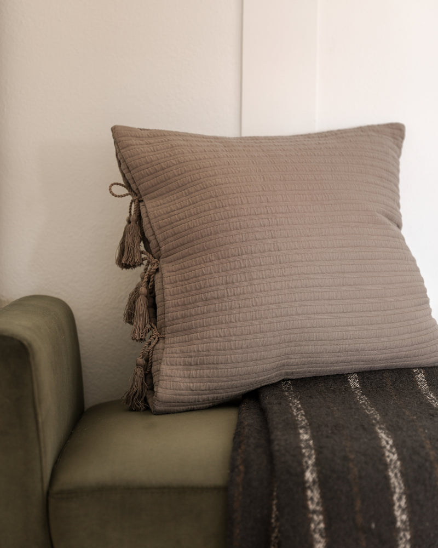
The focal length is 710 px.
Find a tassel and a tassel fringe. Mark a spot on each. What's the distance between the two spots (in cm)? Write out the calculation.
Tassel: at (132, 245), depth ~ 112.1 cm
Tassel fringe: at (140, 373), depth ~ 107.0 cm
Gap in the image plane ~ 19.5 cm
Depth gap = 112.1 - 107.0 = 5.1 cm
Distance = sqrt(gap in the image plane**2 + depth gap**2) = sqrt(19.5**2 + 5.1**2) = 20.2 cm
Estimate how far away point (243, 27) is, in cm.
135.4
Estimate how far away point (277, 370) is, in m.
1.042
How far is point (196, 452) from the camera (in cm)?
92.1
